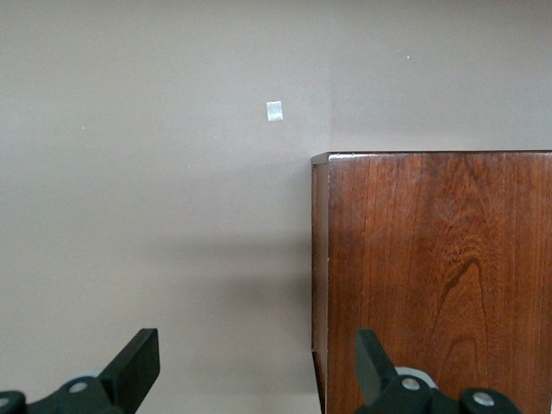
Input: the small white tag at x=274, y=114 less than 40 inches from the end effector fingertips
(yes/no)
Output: yes
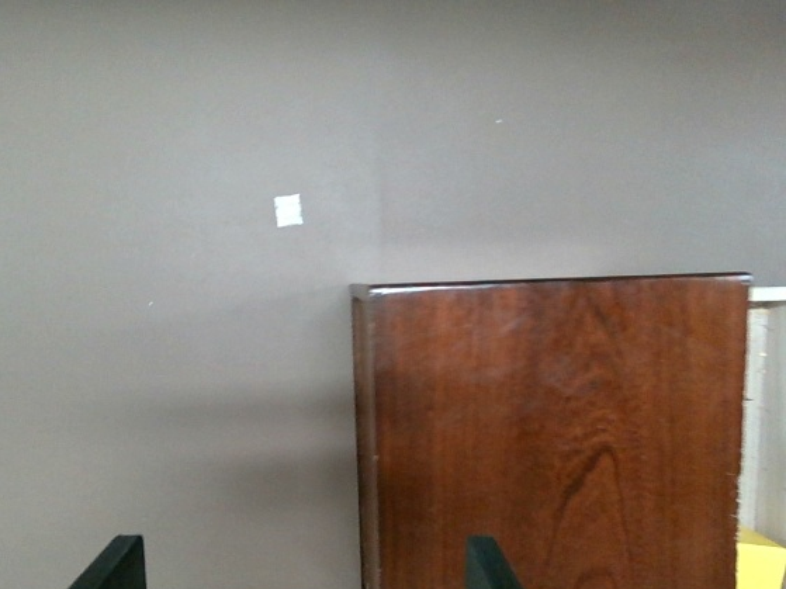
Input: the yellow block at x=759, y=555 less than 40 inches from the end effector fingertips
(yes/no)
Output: yes
